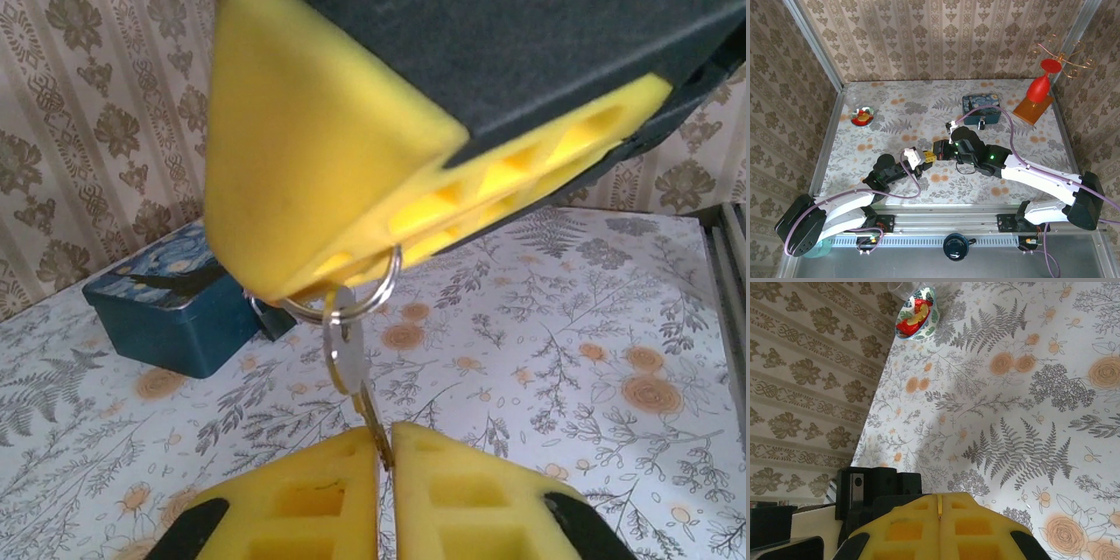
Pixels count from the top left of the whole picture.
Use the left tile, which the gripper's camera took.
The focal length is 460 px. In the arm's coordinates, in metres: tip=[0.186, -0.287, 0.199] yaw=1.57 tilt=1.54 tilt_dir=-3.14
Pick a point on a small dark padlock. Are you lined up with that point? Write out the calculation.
Small dark padlock: pixel (272, 317)
Going straight down, the gripper lands at: (386, 447)
Error right in the picture ≈ -0.121 m
Error up in the picture ≈ 0.295 m
Picture right, in the arm's axes = (cos(yaw), sin(yaw)) = (cos(1.57), sin(1.57)) = (0.001, 1.000)
Picture up, in the arm's axes = (-sin(yaw), cos(yaw)) = (-1.000, 0.001)
Move = error right * picture right + error up * picture up = -0.121 * (0.001, 1.000) + 0.295 * (-1.000, 0.001) = (-0.295, -0.121) m
New position = tip + move = (0.186, -0.287) + (-0.295, -0.121) = (-0.109, -0.408) m
Distance to move = sqrt((-0.295)^2 + (-0.121)^2) = 0.319 m
Lined up (within 0.02 m)? 0.319 >= 0.02, so no
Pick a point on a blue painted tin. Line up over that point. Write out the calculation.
Blue painted tin: pixel (163, 309)
Going straight down, the gripper lands at: (386, 447)
Error right in the picture ≈ -0.187 m
Error up in the picture ≈ 0.240 m
Picture right, in the arm's axes = (cos(yaw), sin(yaw)) = (cos(1.57), sin(1.57)) = (0.001, 1.000)
Picture up, in the arm's axes = (-sin(yaw), cos(yaw)) = (-1.000, 0.001)
Move = error right * picture right + error up * picture up = -0.187 * (0.001, 1.000) + 0.240 * (-1.000, 0.001) = (-0.240, -0.187) m
New position = tip + move = (0.186, -0.287) + (-0.240, -0.187) = (-0.054, -0.474) m
Distance to move = sqrt((-0.240)^2 + (-0.187)^2) = 0.304 m
Lined up before moving (within 0.02 m)? 0.304 >= 0.02, so no
